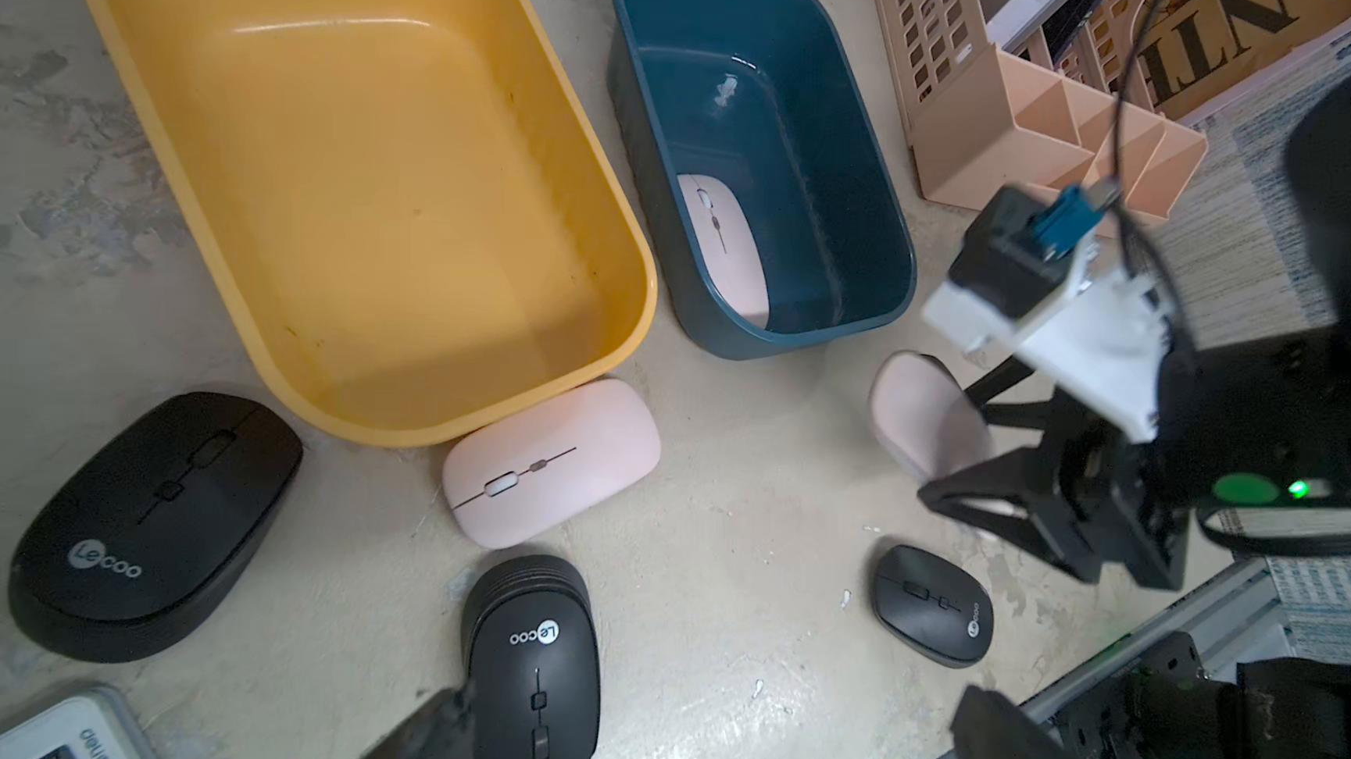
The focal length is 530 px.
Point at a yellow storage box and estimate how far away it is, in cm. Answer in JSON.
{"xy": [409, 215], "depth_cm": 27.7}
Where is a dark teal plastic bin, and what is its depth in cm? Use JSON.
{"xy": [778, 134], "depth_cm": 40.6}
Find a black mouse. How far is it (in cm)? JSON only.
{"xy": [528, 649], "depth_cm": 23.1}
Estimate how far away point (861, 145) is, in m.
0.362
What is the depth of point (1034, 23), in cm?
43.5
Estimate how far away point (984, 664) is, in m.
0.378
